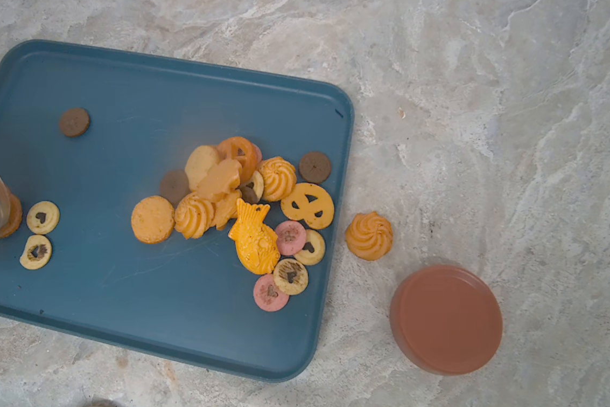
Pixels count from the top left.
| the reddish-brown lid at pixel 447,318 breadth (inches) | 3 |
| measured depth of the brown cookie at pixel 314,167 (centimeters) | 34 |
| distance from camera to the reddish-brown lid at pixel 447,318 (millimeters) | 290 |
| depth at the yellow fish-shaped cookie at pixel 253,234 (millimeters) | 303 |
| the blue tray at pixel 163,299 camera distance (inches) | 13 |
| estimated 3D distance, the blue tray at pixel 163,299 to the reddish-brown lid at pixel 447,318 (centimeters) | 24 |
